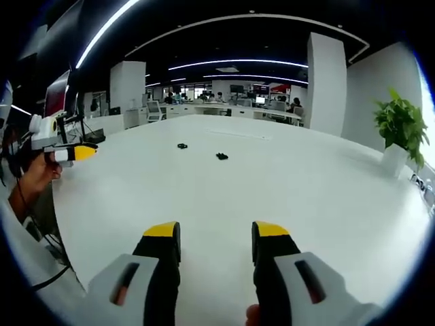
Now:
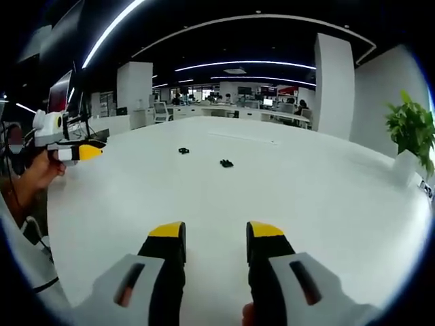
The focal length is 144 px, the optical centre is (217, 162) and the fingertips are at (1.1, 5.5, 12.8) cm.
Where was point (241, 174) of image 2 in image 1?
[237, 169]
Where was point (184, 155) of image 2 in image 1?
[182, 150]
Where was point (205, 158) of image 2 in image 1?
[202, 154]
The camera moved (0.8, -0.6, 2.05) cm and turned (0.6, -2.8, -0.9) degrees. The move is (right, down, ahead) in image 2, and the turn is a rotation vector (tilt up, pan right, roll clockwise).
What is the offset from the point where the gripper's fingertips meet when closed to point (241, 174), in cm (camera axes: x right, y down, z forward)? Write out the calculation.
Match in image 1: (237, 169)
Lens distortion: small
With the camera's turn undone = (237, 169) rotated by (-0.6, 2.8, 0.9) degrees = (244, 171)
Shift in x = 244 − 241 = 3 px, too small to triangulate
Depth ≈ 26.9 cm
Right of the camera = (x − centre x) × depth ÷ focal length = (241 − 217) × 26.9 ÷ 144 = 4.5 cm
Down from the camera = (y − centre y) × depth ÷ focal length = (174 − 162) × 26.9 ÷ 144 = 2.2 cm
From the fingertips = (right, down, depth) − fingertips = (4.5, 2.2, 26.9) − (1.1, 5.5, 12.8) = (3.4, -3.3, 14.1) cm
Is that point where the fingertips would close? no
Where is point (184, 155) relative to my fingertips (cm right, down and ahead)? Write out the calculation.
Match in image 1: (182, 150)
Lens distortion: small
With the camera's turn undone = (182, 150) rotated by (-0.6, 2.8, 0.9) degrees = (190, 151)
Shift in x = 190 − 184 = 6 px, too small to triangulate
Depth ≈ 35.0 cm
Right of the camera ≈ -8.1 cm
Down from the camera ≈ -1.9 cm
From the fingertips = (right, down, depth) − fingertips = (-8.1, -1.9, 35.0) − (1.1, 5.5, 12.8) = (-9.2, -7.4, 22.2) cm
Is that point where the fingertips would close? no
